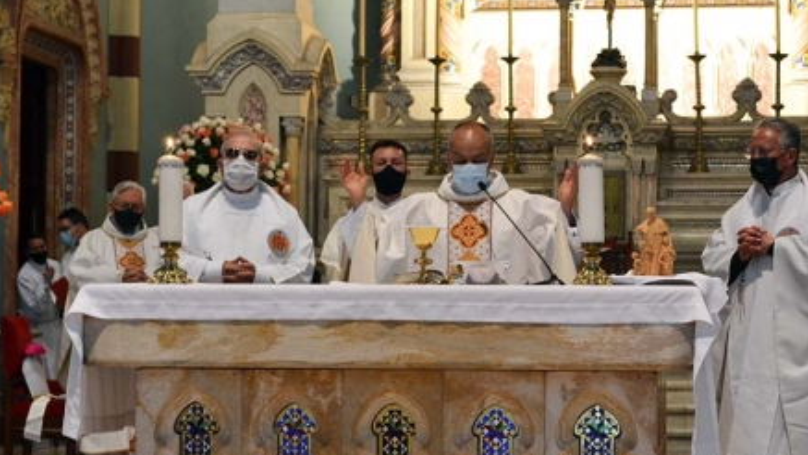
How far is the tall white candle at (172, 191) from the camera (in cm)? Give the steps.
Edges: (171, 137), (171, 243)
True size ≈ 38.3 cm
Size in pixels = 243 - 137 = 106 px
Focal length ≈ 1820 px
Depth = focal length × true size / size in pixels = 1820 × 38.3 / 106 = 657.6 cm
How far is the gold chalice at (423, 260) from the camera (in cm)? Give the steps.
Edges: (425, 226), (429, 284)
True size ≈ 20.7 cm
Size in pixels = √((429 - 425)² + (284 - 226)²) = 58 px
Depth = focal length × true size / size in pixels = 1820 × 20.7 / 58 = 649.6 cm
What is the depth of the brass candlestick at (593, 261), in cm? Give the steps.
Edges: (592, 242), (592, 285)
True size ≈ 15.0 cm
Size in pixels = 285 - 242 = 43 px
Depth = focal length × true size / size in pixels = 1820 × 15.0 / 43 = 634.9 cm
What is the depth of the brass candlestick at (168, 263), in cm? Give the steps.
Edges: (149, 280), (192, 280)
True size ≈ 15.3 cm
Size in pixels = 192 - 149 = 43 px
Depth = focal length × true size / size in pixels = 1820 × 15.3 / 43 = 647.6 cm
